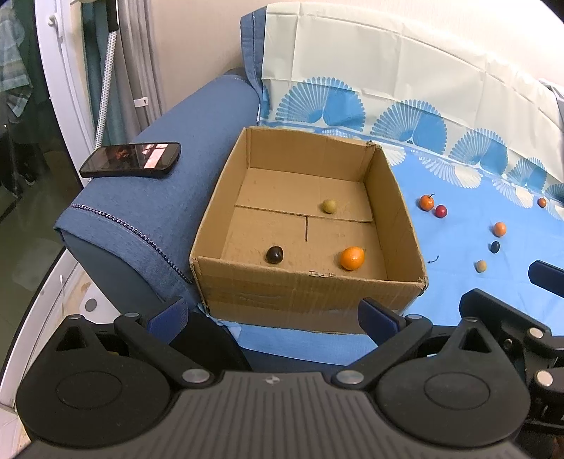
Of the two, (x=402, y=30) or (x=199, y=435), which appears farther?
(x=402, y=30)

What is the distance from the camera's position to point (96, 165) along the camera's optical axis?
31.6 cm

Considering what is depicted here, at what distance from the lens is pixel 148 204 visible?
0.304m

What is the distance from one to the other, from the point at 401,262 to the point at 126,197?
385 mm

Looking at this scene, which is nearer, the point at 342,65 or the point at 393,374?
the point at 393,374

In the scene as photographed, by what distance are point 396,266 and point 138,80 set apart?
2.915 feet

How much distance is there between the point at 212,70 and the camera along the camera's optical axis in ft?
2.787

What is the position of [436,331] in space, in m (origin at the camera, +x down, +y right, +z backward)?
(0.036, 0.061, -0.081)

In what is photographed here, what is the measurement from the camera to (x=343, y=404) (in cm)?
4.8

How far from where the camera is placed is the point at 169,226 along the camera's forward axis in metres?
0.314

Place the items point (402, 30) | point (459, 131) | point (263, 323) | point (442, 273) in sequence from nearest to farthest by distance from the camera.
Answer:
point (263, 323), point (442, 273), point (402, 30), point (459, 131)

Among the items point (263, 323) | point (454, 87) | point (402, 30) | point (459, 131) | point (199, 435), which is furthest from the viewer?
point (459, 131)

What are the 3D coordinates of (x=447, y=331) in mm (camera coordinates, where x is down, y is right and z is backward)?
(36, 65, -78)

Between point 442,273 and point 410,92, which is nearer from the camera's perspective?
point 442,273

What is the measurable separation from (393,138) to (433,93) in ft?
0.681

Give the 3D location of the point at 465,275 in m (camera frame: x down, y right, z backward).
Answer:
(0.079, 0.381, -0.421)

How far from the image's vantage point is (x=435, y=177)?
0.636 metres

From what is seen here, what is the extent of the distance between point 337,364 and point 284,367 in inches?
2.94

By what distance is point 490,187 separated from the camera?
62.9 cm

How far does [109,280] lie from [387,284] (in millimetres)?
355

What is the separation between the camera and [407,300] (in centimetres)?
28.6

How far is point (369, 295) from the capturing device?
0.928 ft

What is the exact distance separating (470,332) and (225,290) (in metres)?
0.269
